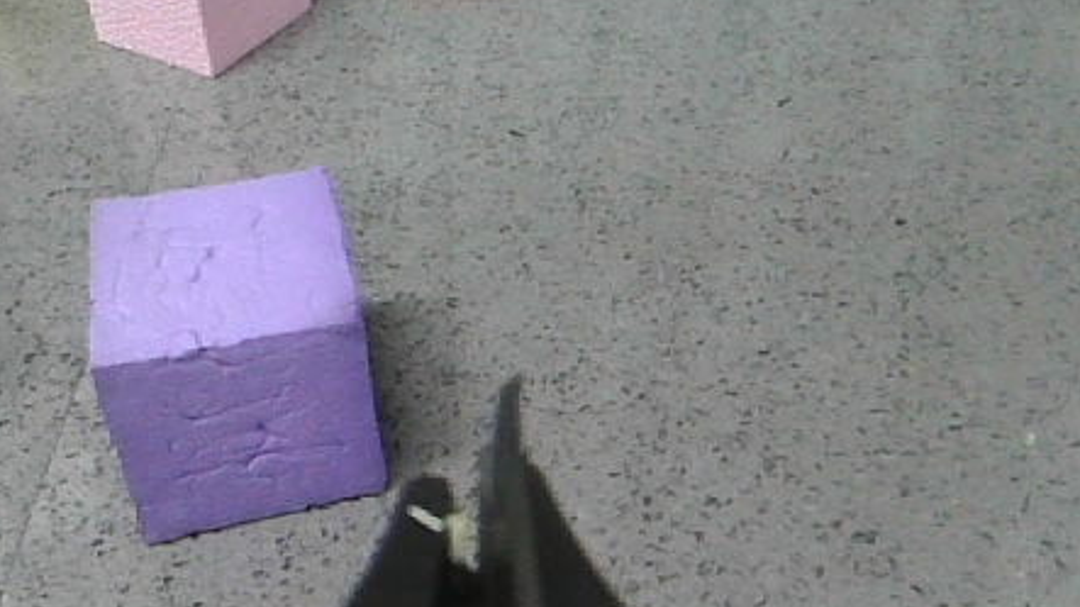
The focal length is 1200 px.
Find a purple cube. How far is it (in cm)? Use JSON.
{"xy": [230, 347], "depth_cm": 25.7}
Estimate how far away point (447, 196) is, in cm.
38.8
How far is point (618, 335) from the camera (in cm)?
33.4
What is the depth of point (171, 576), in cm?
28.1
